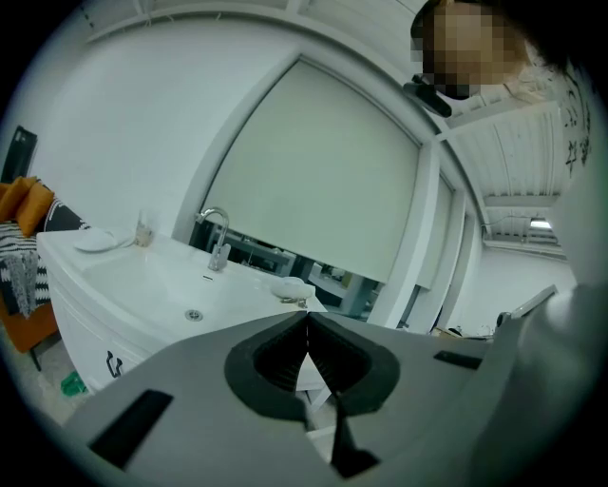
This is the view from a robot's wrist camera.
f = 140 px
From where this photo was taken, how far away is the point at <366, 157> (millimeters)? Approx. 1024 millimeters
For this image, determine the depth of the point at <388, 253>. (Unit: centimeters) Approx. 119.1 centimeters
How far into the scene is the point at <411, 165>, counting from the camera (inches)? Approx. 47.2 inches
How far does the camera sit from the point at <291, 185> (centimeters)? Approx. 88.3 centimeters
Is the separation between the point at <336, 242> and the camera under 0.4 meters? No
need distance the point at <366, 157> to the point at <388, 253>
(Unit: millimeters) Approx. 851 millimeters
